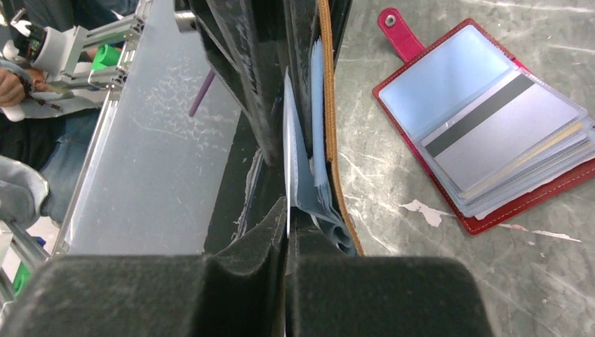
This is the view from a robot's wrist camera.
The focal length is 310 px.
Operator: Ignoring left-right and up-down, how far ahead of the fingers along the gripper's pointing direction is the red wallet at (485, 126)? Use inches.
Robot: Close to 3.4 inches.
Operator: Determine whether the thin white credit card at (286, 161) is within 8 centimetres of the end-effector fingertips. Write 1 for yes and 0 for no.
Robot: 1
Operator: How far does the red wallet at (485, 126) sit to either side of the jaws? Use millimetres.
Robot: For the red wallet at (485, 126): 141 millimetres to the right.
